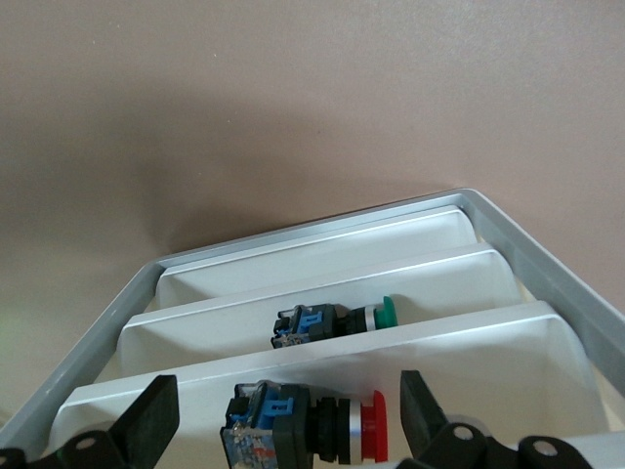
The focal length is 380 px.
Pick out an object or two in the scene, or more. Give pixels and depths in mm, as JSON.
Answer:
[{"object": "drawer fronts", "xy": [487, 341], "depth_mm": 171}, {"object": "red-capped button", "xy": [303, 430], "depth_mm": 170}]

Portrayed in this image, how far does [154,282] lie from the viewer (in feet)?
1.025

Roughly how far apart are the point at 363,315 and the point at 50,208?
283 mm

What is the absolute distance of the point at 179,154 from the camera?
0.973ft

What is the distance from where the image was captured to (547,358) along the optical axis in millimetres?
171

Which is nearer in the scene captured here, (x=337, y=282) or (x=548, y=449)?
(x=548, y=449)

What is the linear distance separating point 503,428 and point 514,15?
0.821 ft

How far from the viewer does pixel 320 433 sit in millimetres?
174

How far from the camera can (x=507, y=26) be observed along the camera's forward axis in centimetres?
24.7

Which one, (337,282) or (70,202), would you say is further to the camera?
(70,202)

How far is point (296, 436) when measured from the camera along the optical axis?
0.170m

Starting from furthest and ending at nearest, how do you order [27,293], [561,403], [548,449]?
[27,293]
[561,403]
[548,449]

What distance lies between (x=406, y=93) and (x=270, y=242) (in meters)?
0.154

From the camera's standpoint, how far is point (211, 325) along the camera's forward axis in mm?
255

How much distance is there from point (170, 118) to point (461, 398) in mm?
267

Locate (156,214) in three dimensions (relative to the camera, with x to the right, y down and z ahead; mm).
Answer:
(-135, -21, 321)

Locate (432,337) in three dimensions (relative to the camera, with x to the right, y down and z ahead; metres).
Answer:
(0.053, 0.045, 0.172)

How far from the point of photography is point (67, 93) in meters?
0.278
